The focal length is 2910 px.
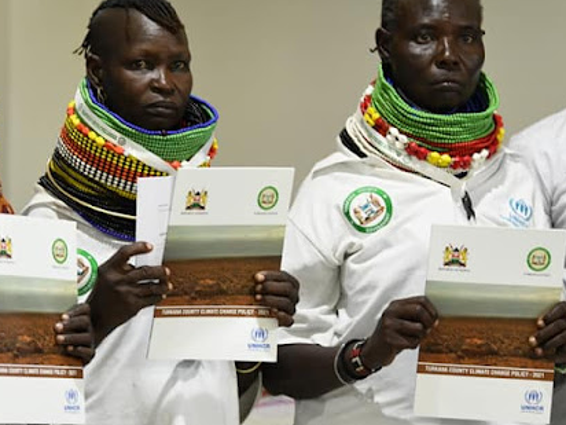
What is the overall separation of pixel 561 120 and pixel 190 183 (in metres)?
1.62

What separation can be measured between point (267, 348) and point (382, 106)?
812 mm

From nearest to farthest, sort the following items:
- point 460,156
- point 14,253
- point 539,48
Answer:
point 14,253, point 460,156, point 539,48

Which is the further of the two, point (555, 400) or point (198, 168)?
point (555, 400)

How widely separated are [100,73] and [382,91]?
0.64 metres

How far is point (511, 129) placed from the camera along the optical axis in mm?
11643

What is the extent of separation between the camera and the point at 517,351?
5.83m

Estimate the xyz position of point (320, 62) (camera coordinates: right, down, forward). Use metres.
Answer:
(0.16, -0.62, 12.08)

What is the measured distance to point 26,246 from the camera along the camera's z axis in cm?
522

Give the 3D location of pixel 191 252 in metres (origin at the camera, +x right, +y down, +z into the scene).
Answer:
(-0.17, 0.08, 5.53)

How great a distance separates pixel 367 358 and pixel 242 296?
0.35 m

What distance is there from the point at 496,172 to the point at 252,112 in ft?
19.5

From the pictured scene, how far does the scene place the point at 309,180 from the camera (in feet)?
20.9

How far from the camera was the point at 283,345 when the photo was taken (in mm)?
6178

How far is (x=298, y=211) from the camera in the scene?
6280mm

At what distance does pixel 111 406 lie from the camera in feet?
18.7

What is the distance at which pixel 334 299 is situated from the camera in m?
6.24

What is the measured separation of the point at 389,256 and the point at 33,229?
3.54 feet

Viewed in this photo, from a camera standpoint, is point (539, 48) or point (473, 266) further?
point (539, 48)

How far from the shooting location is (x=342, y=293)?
6.24 metres

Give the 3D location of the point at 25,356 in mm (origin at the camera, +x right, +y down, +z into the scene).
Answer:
(-459, 257, 5186)

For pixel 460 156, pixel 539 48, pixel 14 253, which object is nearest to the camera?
pixel 14 253
